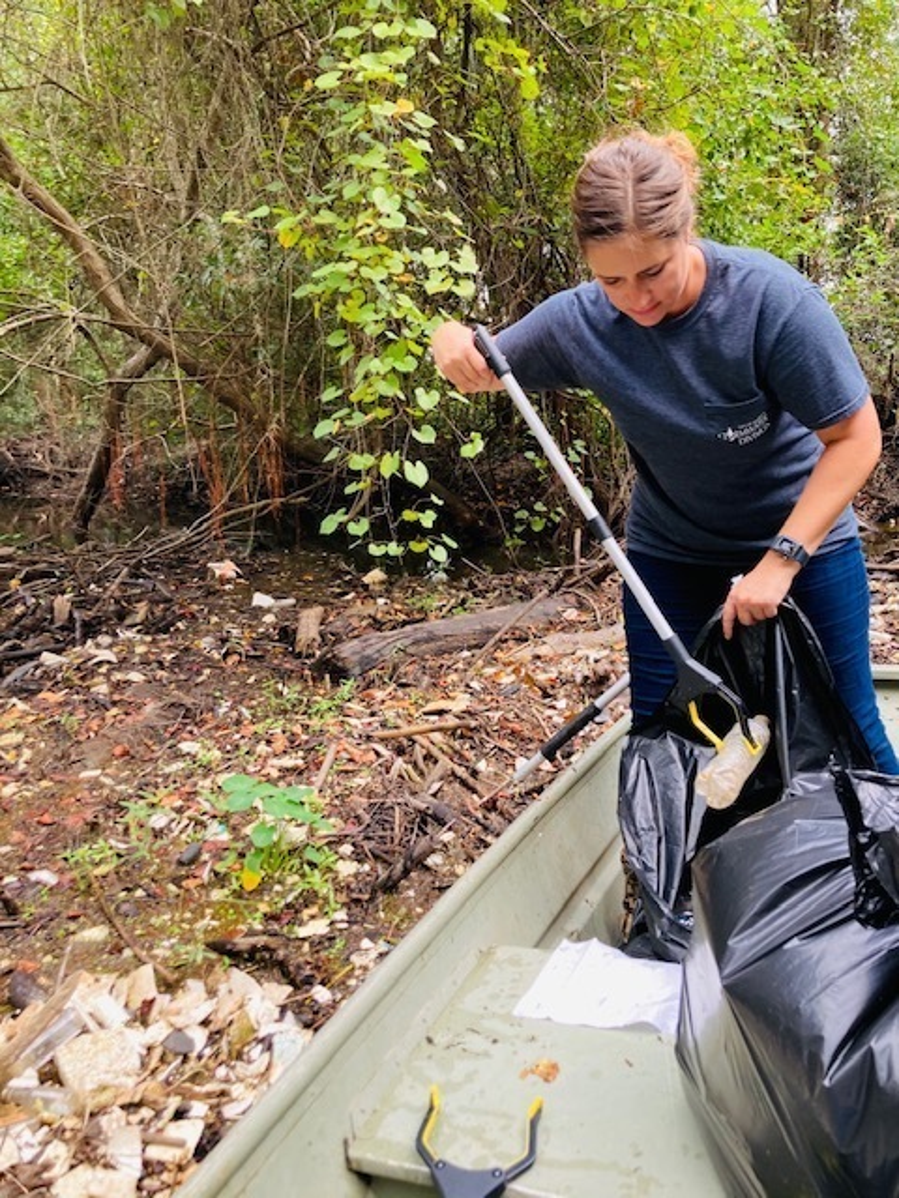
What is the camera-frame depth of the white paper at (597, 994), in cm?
178.3
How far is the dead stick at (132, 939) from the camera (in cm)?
250.8
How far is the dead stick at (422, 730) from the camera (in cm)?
359.8
